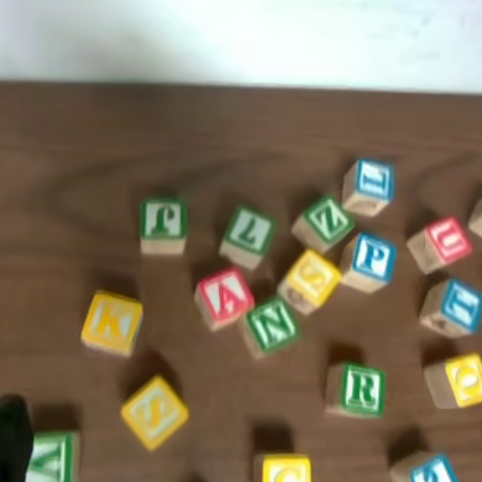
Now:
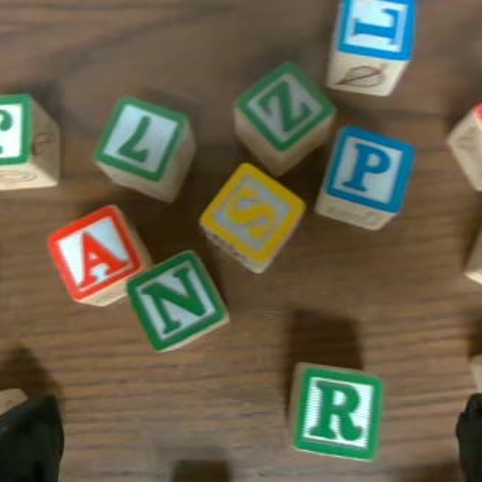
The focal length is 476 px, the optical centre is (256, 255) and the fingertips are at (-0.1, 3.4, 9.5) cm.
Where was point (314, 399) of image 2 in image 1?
[350, 382]
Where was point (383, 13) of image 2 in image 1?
[378, 174]
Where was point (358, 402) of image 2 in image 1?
[373, 384]
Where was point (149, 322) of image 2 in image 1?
[260, 336]
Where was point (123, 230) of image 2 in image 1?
[241, 282]
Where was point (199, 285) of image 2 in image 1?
[287, 317]
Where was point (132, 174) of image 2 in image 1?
[243, 250]
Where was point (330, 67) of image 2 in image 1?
[348, 199]
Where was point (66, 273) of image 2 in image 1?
[209, 306]
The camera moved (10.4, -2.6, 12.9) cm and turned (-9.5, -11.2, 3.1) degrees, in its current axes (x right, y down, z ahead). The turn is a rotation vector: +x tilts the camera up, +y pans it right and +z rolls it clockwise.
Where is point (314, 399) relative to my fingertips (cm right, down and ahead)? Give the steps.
Match in image 1: (350, 382)
Lens distortion: small
Corrected for the turn = (350, 382) rotated by (9.5, 11.2, -3.1) degrees = (453, 297)
Parallax in x = 453 - 314 = 139 px
Pixels from centre = 453 - 256 = 197 px
Depth = (focal length * move right - pixels from centre * move ahead) / parallax = (476 * 10.4 - 197 * 12.9) / 139 = (4950.4 - 2541.3) / 139 = 2409.1 / 139 = 17.3 cm
Right of the camera = (x - centre x) * depth / focal length = (314 - 256) * 17.3 / 476 = 2.1 cm
Down from the camera = (y - centre y) * depth / focal length = (399 - 255) * 17.3 / 476 = 5.2 cm
From the fingertips = (right, down, depth) - fingertips = (2.1, 5.2, 17.3) - (-0.1, 3.4, 9.5) = (2.2, 1.8, 7.8) cm
Between the fingers? no
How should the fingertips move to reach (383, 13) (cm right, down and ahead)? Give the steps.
Match in image 1: (378, 174)
Lens distortion: small
Corrected for the turn = (378, 174) rotated by (9.5, 11.2, -3.1) degrees = (485, 70)
Parallax in x = 485 - 383 = 102 px
Pixels from centre = 485 - 256 = 229 px
Depth = (focal length * move right - pixels from centre * move ahead) / parallax = (476 * 10.4 - 229 * 12.9) / 102 = (4950.4 - 2954.1) / 102 = 1996.3 / 102 = 19.6 cm
Right of the camera = (x - centre x) * depth / focal length = (383 - 256) * 19.6 / 476 = 5.2 cm
Down from the camera = (y - centre y) * depth / focal length = (13 - 255) * 19.6 / 476 = -10.0 cm
From the fingertips = (right, down, depth) - fingertips = (5.2, -10.0, 19.6) - (-0.1, 3.4, 9.5) = (5.3, -13.4, 10.1) cm
Between the fingers? no
